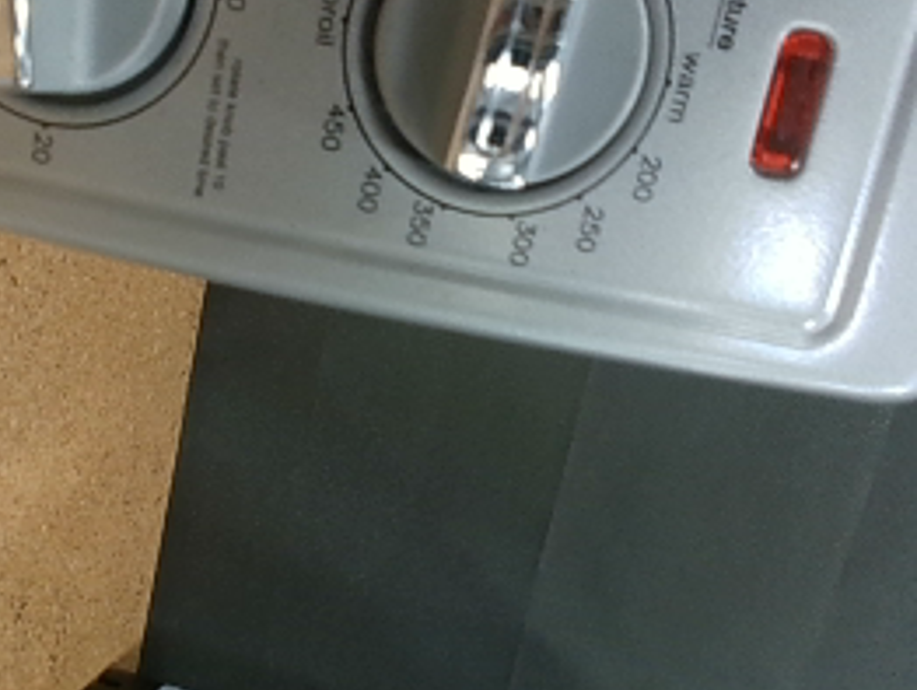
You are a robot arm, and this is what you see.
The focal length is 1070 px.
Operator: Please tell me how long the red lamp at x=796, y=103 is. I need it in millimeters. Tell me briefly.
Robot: The estimate for the length of the red lamp at x=796, y=103 is 20 mm.
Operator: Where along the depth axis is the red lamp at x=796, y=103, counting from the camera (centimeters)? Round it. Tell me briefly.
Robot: In this image, the depth of the red lamp at x=796, y=103 is roughly 14 cm.
